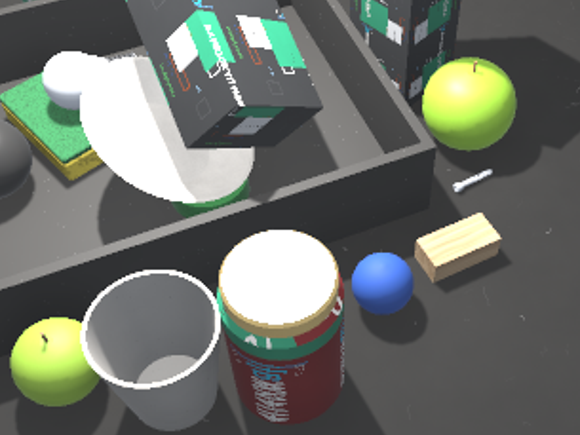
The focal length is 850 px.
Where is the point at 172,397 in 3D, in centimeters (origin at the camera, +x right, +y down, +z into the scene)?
(-7.4, 11.4, 53.7)

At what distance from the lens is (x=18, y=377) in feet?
1.901

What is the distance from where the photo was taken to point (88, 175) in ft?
2.441

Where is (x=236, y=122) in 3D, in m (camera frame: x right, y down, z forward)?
(-0.038, -0.068, 0.615)

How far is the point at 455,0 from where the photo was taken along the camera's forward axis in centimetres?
73.1

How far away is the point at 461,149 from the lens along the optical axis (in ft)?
2.376

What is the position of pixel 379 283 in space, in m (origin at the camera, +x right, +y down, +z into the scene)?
(0.065, 0.048, 0.611)

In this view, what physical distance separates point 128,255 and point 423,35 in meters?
0.314

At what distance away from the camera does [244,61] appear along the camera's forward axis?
616mm

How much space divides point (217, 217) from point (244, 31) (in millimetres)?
138

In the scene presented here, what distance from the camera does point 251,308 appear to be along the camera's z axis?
498 millimetres

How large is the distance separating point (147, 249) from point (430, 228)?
0.761ft

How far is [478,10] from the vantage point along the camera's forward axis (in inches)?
34.00

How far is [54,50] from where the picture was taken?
2.673ft

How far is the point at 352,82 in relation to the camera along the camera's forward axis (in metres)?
0.766

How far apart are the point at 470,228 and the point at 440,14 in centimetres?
19.3
